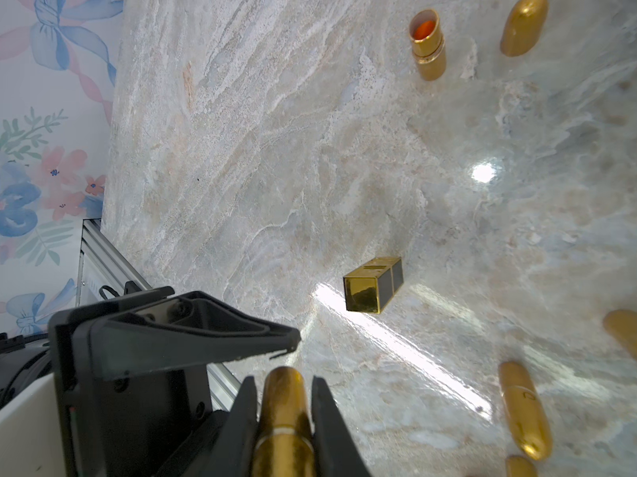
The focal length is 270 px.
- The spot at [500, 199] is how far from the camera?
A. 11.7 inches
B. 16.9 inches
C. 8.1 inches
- C
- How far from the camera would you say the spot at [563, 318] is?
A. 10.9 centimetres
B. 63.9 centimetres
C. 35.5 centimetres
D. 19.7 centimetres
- D
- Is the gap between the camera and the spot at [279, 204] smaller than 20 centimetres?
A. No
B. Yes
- A
